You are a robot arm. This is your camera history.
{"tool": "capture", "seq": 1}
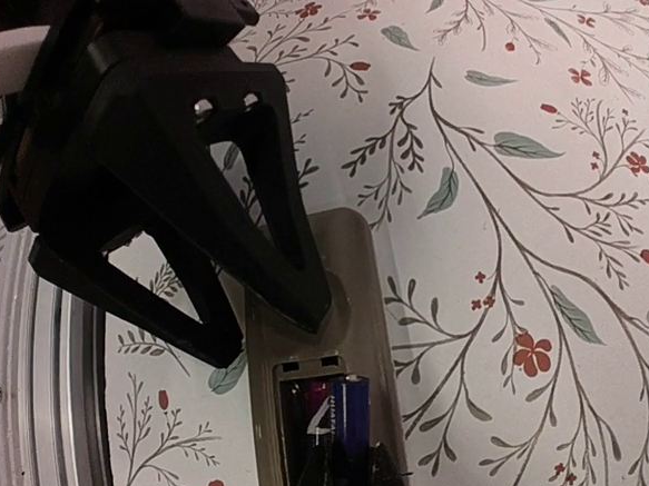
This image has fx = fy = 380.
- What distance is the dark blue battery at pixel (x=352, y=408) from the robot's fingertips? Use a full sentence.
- Right now, the dark blue battery at pixel (x=352, y=408) is 18 mm from the gripper tips.
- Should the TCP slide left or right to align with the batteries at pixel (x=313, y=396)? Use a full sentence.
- From the hand's current position, the batteries at pixel (x=313, y=396) are to the left.
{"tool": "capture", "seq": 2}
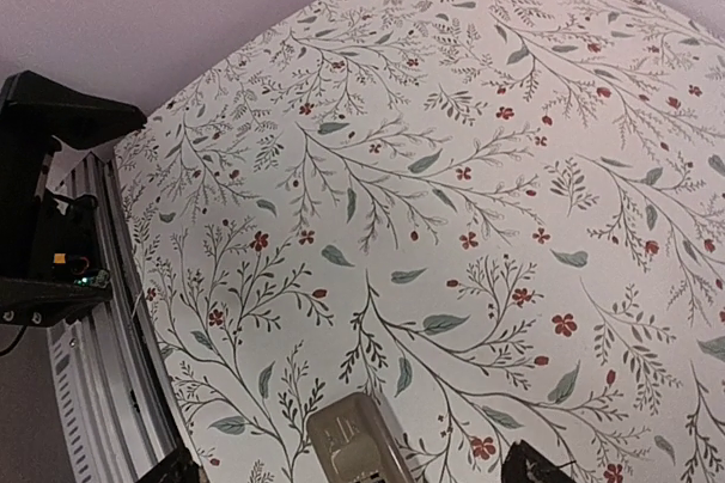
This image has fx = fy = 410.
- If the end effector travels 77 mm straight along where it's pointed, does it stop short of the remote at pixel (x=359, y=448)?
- yes
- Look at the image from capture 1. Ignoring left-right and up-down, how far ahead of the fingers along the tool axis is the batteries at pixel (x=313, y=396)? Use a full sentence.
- The remaining forward travel before the fingers are even with the batteries at pixel (x=313, y=396) is 21 mm.
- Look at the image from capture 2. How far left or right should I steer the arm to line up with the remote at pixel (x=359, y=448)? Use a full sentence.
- The off-center distance of the remote at pixel (x=359, y=448) from the gripper centerline is 9 mm right.
